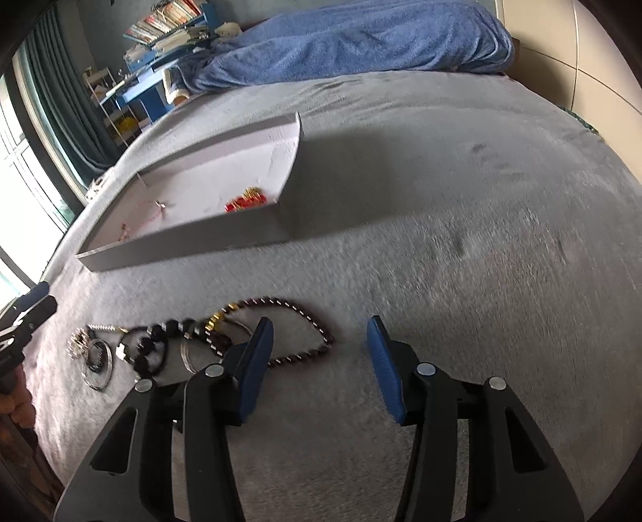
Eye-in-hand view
Pixel x=212, y=187 is how far from the camera, in metres? Maybe 0.263 meters.
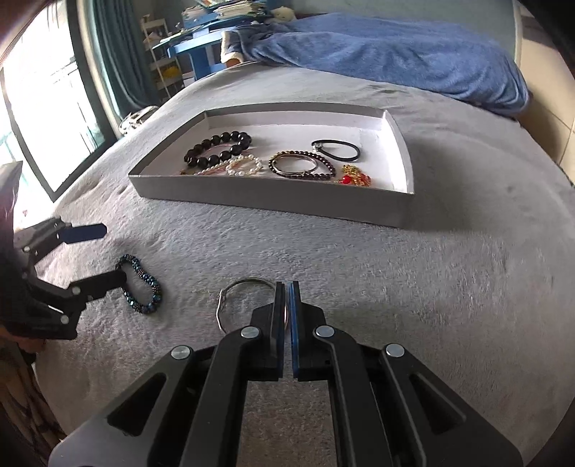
Pixel x=276, y=205 is how far from the camera, in metres? Maybe 0.184 meters.
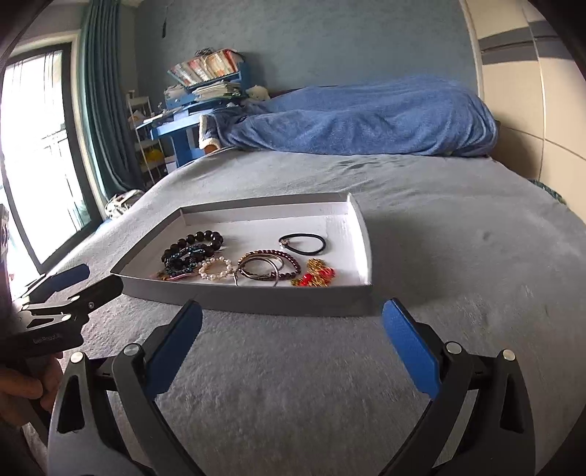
Pixel x=370, y=148 is how far from the camera, in metres? Maybe 0.805 meters.
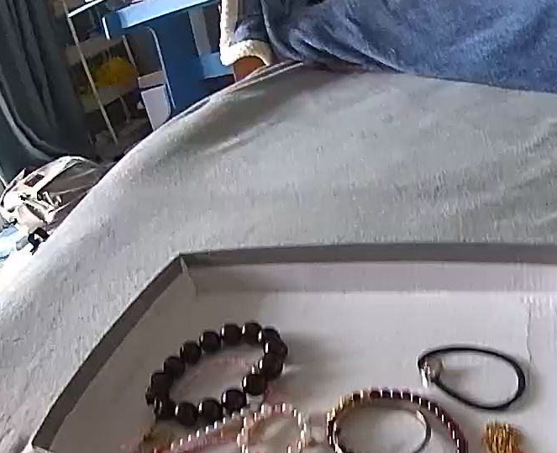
Pixel x=387, y=359 is how far from the camera, in metres? Maybe 0.282 meters.
